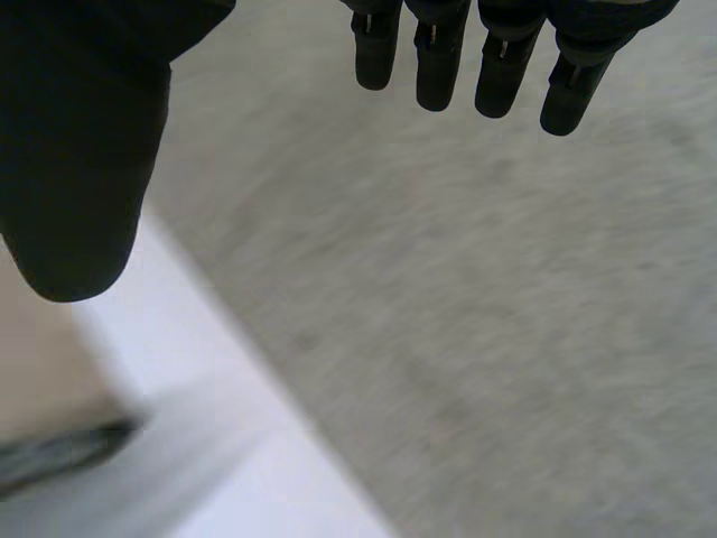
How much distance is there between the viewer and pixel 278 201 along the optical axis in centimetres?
59.0

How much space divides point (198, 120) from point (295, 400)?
0.406m

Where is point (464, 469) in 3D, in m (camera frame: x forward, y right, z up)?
(0.548, 0.137, -0.254)

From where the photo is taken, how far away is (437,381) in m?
0.554

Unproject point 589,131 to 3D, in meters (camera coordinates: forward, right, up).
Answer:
(0.507, 0.272, 0.155)

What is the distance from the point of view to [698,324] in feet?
1.594

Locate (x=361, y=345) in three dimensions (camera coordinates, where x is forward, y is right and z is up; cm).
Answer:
(57.2, 0.9, -10.4)

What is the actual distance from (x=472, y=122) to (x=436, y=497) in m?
0.470

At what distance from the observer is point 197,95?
611 mm

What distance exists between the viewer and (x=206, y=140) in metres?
0.609

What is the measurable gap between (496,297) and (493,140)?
0.624ft

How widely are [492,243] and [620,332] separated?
0.578 feet

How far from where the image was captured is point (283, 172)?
588 mm

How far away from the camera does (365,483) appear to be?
0.575 m

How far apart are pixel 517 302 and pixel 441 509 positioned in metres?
0.279

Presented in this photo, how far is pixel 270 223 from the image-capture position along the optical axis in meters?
0.593

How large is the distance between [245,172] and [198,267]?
5.79 inches

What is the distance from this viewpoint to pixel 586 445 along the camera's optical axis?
20.34 inches
